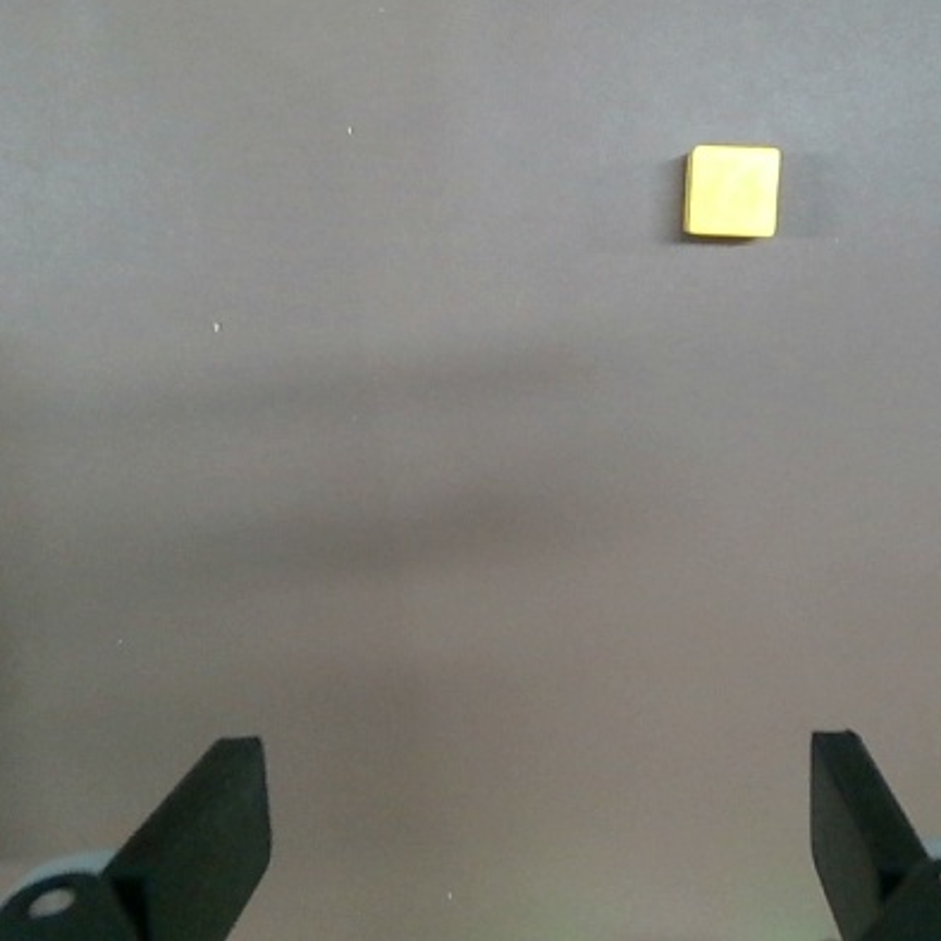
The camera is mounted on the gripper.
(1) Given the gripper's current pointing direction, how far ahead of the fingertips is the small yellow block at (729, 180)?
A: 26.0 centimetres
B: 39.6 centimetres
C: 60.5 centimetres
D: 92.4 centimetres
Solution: B
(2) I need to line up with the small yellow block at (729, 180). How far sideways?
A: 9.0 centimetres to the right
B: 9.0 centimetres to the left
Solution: A
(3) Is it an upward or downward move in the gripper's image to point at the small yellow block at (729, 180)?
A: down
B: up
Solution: B
